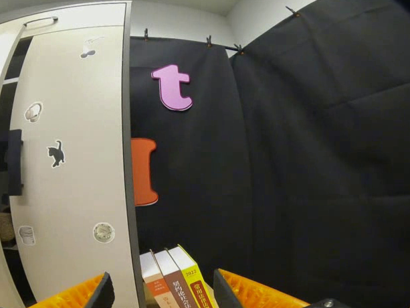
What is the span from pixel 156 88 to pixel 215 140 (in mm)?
370

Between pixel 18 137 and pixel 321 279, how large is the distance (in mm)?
1014

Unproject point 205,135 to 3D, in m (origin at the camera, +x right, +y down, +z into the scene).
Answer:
(0.005, -0.092, 0.940)

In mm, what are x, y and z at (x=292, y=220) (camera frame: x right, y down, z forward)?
(357, 279, 752)

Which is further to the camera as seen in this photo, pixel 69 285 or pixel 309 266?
pixel 309 266

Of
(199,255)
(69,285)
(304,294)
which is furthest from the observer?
(199,255)

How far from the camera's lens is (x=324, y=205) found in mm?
650

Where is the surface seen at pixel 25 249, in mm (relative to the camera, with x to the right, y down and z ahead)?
(-365, 224, 282)

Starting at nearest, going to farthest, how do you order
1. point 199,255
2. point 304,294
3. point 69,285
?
point 69,285, point 304,294, point 199,255

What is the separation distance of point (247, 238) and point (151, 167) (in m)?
0.571

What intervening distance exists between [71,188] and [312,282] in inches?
34.34

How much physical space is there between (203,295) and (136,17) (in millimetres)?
2034

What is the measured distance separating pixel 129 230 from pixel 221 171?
58.8 cm

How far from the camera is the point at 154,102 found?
2.906 feet

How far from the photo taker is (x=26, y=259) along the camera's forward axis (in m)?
0.277

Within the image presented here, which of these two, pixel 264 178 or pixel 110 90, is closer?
pixel 110 90

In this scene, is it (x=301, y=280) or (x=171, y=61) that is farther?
(x=171, y=61)

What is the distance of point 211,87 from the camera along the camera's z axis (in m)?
1.009

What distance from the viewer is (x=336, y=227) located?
58.8cm

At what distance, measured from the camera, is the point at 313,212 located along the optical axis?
68.1 cm

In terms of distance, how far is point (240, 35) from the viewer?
1592 millimetres

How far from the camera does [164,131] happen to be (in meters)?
0.881

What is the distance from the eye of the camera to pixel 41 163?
329 millimetres
